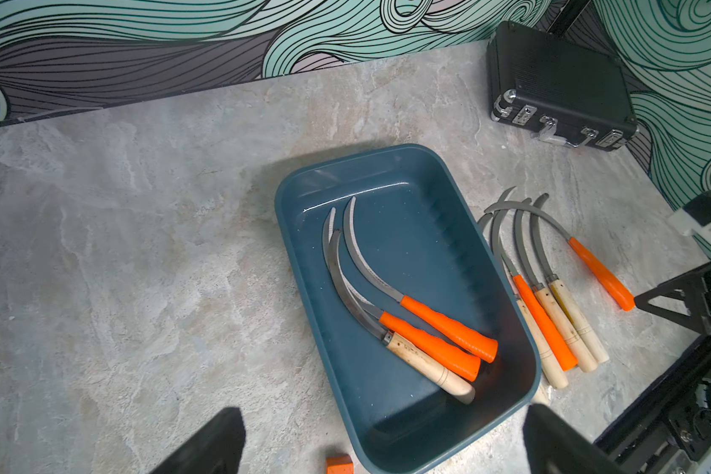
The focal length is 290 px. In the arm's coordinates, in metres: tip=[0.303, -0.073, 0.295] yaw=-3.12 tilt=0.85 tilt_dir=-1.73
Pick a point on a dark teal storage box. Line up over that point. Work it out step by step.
Dark teal storage box: pixel (359, 158)
Where the gripper would land: (339, 379)
Offset right in the image ≈ 0.011 m
Offset up in the image ≈ 0.260 m
Image right, in the arm's axes = (cos(yaw), sin(yaw)) = (cos(-3.12), sin(-3.12)) = (-1.000, -0.022)
Image up, in the arm's axes = (-sin(yaw), cos(yaw)) = (0.022, -1.000)
Move = offset right * image right + offset up * image up = 0.011 * (-1.000, -0.022) + 0.260 * (0.022, -1.000) = (-0.005, -0.260) m
Goal = tip + move = (0.303, -0.073) + (-0.005, -0.260) = (0.298, -0.333) m
Length of the move = sqrt((-0.005)^2 + (-0.260)^2) = 0.260 m
Lined up to begin with (within 0.02 m)? 0.260 >= 0.02, so no
